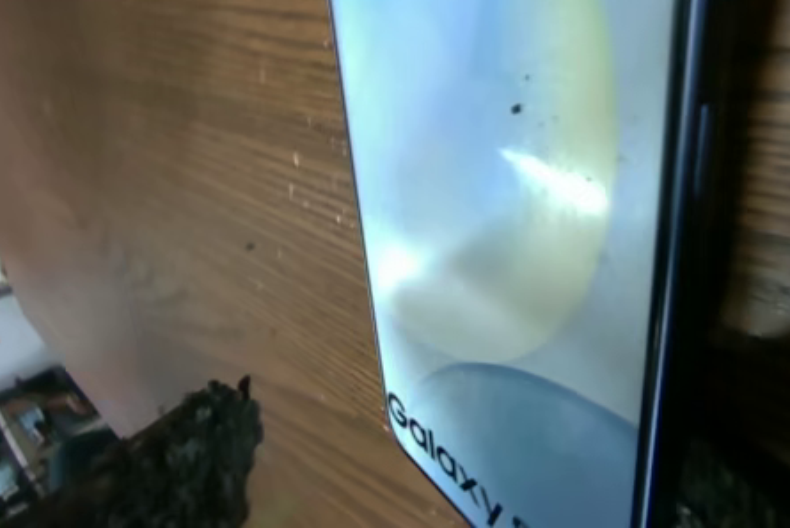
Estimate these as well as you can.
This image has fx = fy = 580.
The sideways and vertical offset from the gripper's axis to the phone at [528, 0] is 0.4 in to the right and 2.5 in up.
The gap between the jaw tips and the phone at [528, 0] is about 2.6 in.
